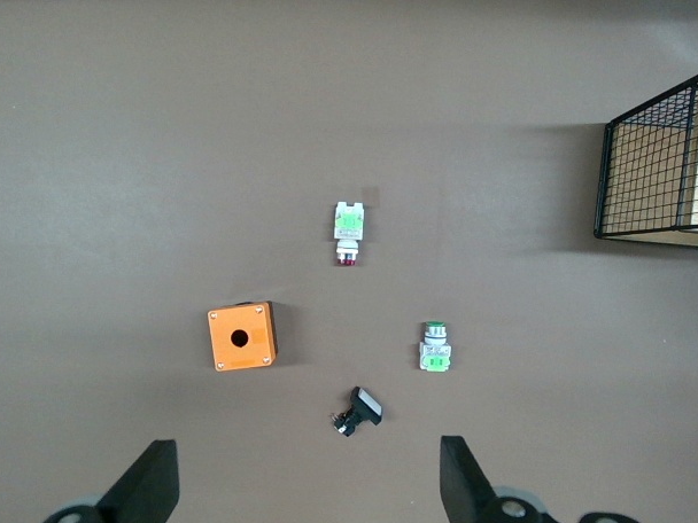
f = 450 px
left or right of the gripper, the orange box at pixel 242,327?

The orange box at pixel 242,327? left.

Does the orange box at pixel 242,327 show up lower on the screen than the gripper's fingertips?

No.

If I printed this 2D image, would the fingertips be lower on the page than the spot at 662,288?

Yes.

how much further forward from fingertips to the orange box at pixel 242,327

389 millimeters or so.

